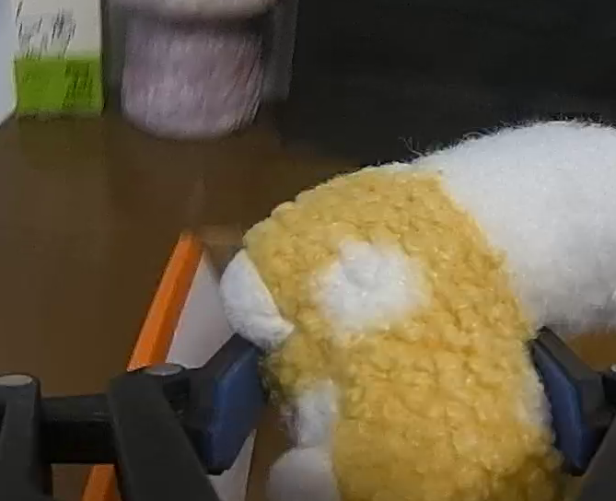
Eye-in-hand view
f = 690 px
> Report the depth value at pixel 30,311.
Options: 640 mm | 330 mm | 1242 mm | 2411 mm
330 mm
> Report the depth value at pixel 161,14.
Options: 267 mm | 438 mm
438 mm
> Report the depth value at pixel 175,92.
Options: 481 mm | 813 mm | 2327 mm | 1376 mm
481 mm
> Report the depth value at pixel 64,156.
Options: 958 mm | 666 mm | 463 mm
463 mm
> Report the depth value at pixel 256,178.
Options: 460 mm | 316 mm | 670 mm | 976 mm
460 mm
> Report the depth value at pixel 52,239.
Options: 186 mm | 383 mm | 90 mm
383 mm
